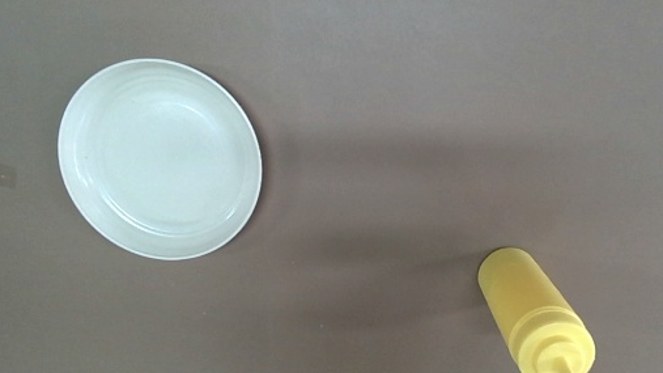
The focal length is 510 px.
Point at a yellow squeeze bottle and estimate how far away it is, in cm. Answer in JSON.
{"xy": [534, 313], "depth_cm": 40.9}
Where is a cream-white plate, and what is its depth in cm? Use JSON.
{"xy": [160, 160], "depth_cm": 50.8}
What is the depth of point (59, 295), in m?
0.559
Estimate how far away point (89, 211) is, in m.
0.510
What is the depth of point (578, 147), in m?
0.513
